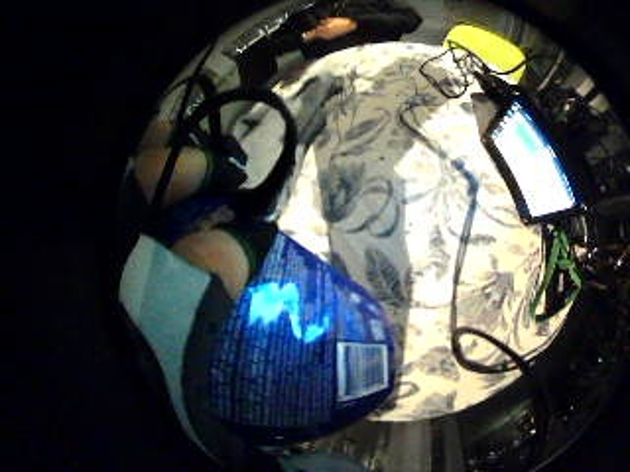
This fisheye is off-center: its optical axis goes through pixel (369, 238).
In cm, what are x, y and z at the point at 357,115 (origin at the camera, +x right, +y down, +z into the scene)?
(-1.9, -19.0, 20.1)

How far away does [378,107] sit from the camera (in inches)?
7.69

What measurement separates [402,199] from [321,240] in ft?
0.350

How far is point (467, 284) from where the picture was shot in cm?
15.0

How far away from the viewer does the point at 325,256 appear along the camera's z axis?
189mm

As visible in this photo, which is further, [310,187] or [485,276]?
[310,187]

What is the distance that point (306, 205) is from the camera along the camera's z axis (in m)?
0.201

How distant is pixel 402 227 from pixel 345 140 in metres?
0.147

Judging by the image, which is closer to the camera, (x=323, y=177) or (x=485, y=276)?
(x=485, y=276)

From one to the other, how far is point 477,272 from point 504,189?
0.359ft

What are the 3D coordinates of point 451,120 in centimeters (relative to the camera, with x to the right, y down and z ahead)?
(11.7, -16.7, 17.0)

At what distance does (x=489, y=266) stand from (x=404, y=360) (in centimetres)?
14.9

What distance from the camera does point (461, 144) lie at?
165mm

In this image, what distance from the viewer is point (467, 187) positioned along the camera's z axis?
0.159 metres

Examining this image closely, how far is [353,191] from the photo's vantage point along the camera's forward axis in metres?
0.189

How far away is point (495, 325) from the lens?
0.441 feet

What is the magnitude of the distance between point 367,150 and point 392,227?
0.353ft

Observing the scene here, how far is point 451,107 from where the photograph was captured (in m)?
0.171

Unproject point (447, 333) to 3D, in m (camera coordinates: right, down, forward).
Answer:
(0.090, 0.109, 0.149)
